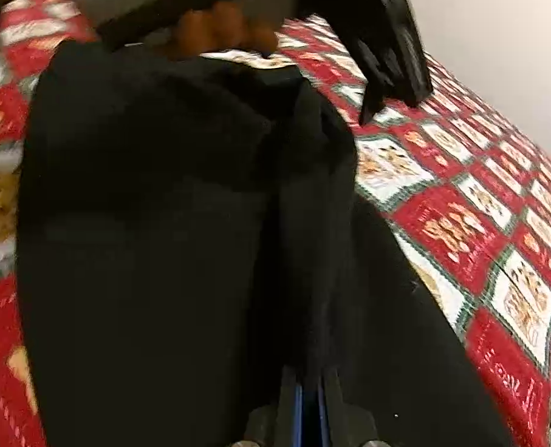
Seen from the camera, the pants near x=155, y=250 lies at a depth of 166 millimeters.
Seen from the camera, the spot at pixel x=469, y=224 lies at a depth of 335 millimeters.
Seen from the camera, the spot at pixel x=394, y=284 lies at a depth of 187 millimeters.
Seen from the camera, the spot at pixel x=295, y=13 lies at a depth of 161 millimeters.
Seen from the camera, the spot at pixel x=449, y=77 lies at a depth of 1104 millimeters.
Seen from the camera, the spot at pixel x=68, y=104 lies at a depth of 222 millimeters.
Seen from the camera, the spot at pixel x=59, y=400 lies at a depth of 111 millimeters.
